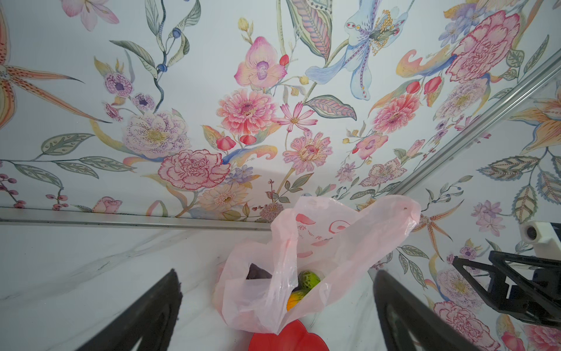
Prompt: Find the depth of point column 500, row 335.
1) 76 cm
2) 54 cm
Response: 2

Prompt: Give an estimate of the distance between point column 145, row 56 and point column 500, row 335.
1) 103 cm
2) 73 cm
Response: 1

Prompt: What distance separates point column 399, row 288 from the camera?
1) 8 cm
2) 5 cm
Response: 1

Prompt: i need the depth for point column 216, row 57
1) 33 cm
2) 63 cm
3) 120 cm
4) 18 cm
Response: 1

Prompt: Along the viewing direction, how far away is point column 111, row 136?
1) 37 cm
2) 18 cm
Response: 1

